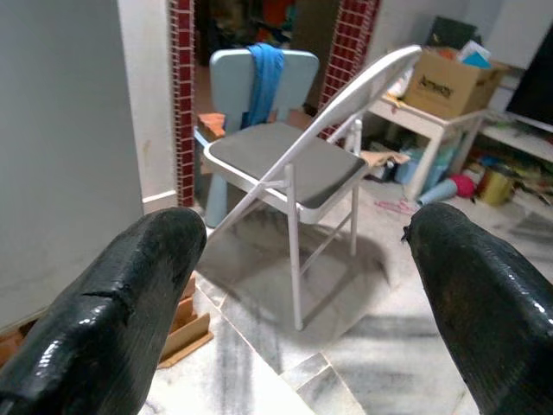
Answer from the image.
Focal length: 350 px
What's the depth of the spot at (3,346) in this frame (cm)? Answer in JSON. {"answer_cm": 72.0}
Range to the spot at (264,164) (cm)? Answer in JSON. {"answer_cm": 89.9}
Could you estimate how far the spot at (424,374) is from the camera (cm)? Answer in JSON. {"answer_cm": 91.3}
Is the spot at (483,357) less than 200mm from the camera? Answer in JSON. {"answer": true}
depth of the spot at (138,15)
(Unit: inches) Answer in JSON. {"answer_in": 36.4}
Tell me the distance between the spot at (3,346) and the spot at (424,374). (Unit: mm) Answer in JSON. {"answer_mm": 991}
